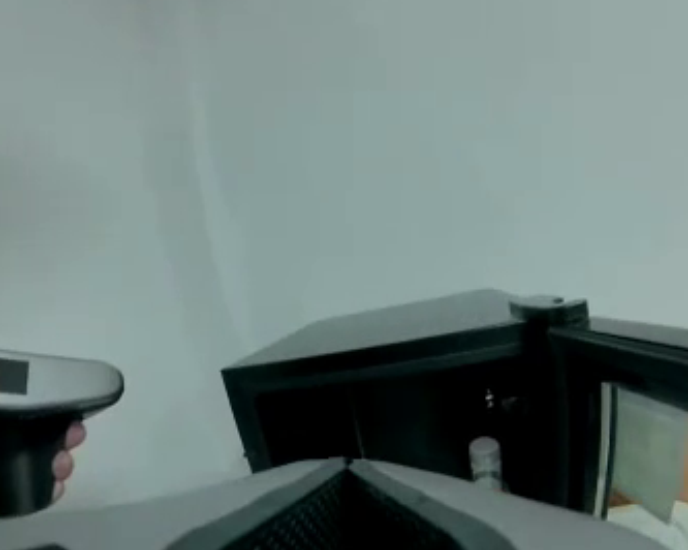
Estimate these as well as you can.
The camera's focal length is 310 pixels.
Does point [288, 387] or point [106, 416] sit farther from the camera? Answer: My answer is point [106, 416].
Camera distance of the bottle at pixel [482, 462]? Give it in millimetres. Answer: Close to 333 mm.
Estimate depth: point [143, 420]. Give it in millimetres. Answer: I'd say 540 mm.
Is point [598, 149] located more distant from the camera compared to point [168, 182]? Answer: Nope.
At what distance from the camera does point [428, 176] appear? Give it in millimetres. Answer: Roughly 611 mm from the viewpoint.
